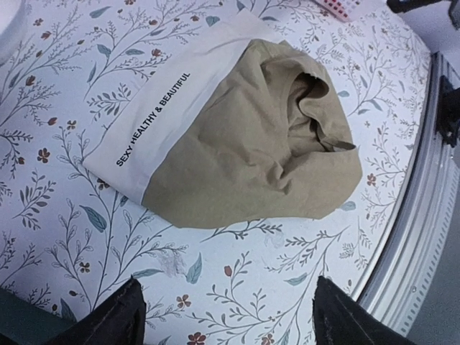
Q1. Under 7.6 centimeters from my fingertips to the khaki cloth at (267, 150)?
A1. nope

